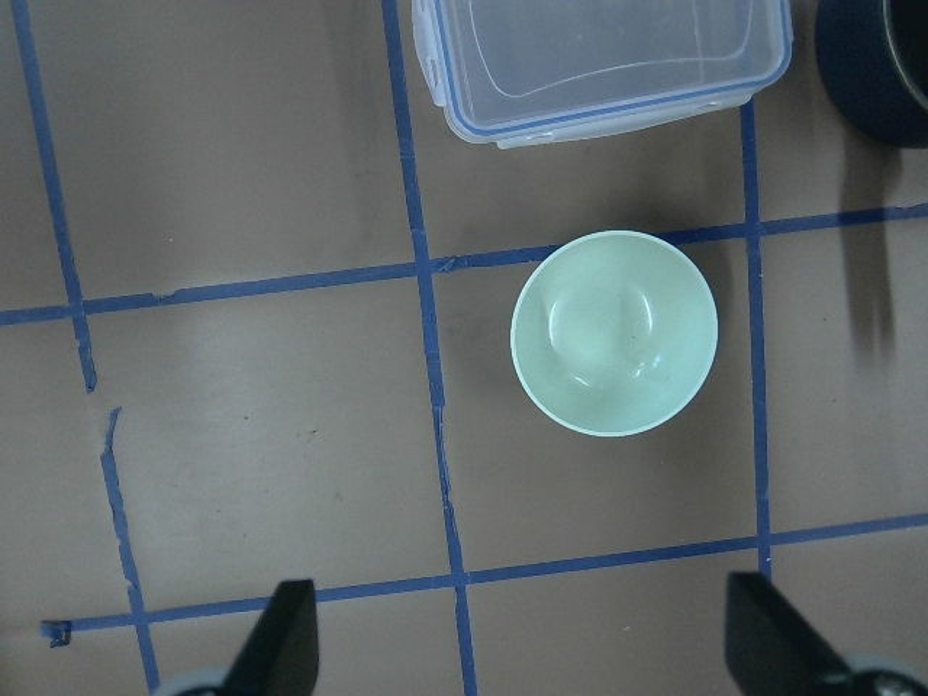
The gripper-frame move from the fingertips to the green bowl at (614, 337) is ninety-four millimetres to the right, twenty-nine millimetres up and three hundred thirty-five millimetres forward.
